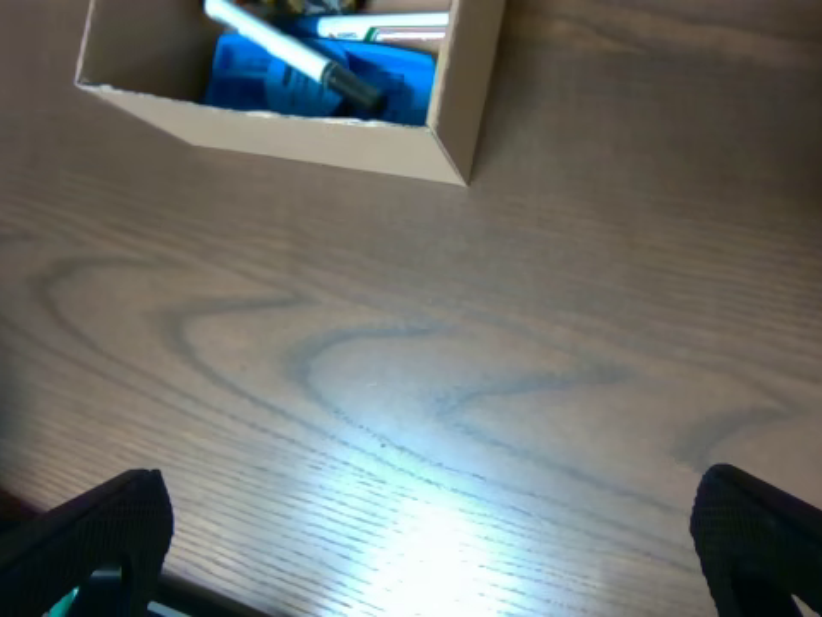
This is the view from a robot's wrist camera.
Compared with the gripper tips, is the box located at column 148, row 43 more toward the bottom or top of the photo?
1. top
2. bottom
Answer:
1.
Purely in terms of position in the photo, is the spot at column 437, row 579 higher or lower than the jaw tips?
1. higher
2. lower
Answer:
2.
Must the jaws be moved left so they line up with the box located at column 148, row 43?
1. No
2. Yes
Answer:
2.
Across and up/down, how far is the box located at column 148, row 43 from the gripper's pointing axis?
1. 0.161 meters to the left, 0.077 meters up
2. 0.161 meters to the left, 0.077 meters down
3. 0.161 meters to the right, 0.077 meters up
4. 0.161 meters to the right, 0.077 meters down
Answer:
1.
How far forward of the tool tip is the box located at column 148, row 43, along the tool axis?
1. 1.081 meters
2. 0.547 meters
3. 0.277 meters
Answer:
3.
